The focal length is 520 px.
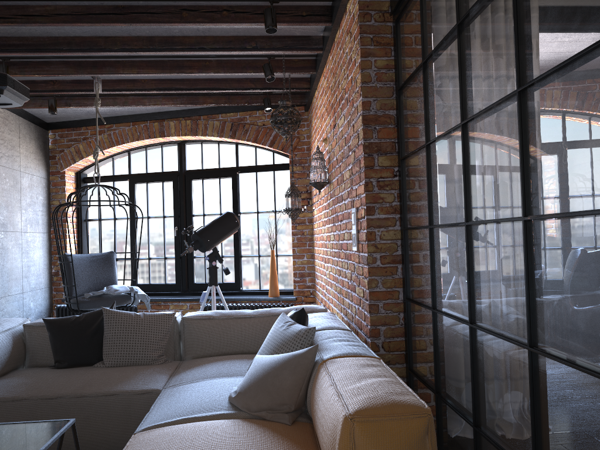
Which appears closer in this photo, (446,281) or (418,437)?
(418,437)

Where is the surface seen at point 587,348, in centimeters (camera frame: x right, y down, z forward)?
(69, 29, 125)

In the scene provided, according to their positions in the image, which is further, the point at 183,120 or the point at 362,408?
the point at 183,120

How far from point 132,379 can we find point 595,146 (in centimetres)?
263

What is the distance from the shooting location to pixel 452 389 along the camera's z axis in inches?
84.9

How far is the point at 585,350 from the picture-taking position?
49.5 inches

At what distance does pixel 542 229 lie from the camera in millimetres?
1429

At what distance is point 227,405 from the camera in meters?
2.33

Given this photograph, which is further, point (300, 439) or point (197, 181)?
point (197, 181)

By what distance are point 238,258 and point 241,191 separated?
38.5 metres

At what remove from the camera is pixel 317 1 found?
134 inches

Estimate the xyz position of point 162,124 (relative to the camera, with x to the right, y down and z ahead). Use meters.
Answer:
(-1.64, -1.23, 6.16)

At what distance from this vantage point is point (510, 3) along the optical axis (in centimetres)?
157

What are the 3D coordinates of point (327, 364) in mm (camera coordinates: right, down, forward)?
(116, 569, 2168)

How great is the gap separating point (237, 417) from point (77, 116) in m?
5.16

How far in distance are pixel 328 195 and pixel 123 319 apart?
1895 millimetres

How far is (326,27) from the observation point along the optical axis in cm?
380

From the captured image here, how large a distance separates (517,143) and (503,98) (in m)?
0.16

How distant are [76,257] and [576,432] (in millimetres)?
4498

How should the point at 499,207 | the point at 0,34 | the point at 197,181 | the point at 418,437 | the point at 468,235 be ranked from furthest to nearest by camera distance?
the point at 197,181, the point at 0,34, the point at 468,235, the point at 499,207, the point at 418,437

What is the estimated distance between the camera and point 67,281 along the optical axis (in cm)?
457

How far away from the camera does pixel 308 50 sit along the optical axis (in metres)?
4.01

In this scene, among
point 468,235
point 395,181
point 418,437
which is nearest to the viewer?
point 418,437
